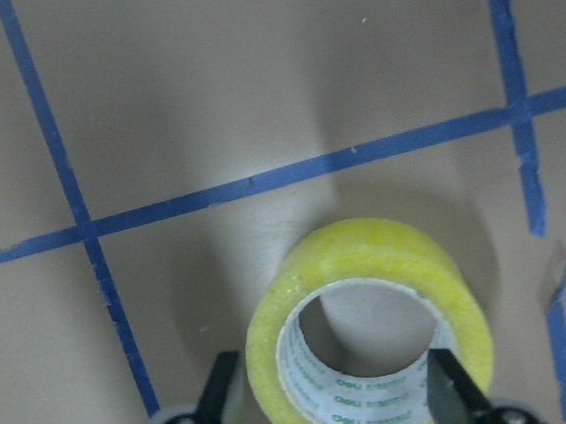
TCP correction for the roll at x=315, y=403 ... left by 0.4 cm, down by 4.5 cm
